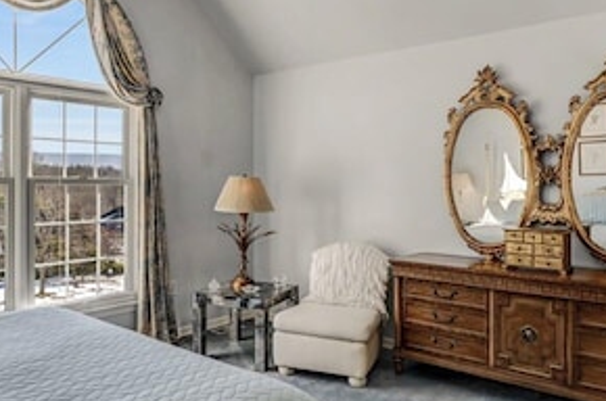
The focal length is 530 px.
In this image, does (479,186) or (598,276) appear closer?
(598,276)

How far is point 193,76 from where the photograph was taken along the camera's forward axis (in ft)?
14.4

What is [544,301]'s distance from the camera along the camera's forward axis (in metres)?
3.05

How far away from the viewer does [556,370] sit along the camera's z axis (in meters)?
3.01

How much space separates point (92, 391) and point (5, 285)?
2.27 m

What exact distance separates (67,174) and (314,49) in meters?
2.19

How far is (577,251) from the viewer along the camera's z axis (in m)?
3.38

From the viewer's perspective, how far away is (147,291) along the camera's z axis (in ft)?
12.9

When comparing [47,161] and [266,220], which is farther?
[266,220]

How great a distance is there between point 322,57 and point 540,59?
172 centimetres

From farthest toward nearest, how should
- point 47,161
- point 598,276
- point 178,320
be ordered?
point 178,320, point 47,161, point 598,276

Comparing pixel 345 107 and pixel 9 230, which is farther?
pixel 345 107

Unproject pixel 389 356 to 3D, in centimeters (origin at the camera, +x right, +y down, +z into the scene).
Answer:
(63, 114, 402)

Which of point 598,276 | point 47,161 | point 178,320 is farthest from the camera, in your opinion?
point 178,320

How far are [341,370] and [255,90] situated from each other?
2.70 metres

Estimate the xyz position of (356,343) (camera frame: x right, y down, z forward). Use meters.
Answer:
(0.33, 0.89, 3.43)

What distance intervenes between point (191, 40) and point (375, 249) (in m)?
2.29

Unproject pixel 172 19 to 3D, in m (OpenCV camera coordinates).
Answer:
(-1.07, -1.48, 4.18)

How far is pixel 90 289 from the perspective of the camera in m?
3.86

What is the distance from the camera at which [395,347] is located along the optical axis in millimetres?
3658

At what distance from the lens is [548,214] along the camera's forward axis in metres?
3.44

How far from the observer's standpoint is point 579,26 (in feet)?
10.9

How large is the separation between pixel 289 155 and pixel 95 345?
2975mm
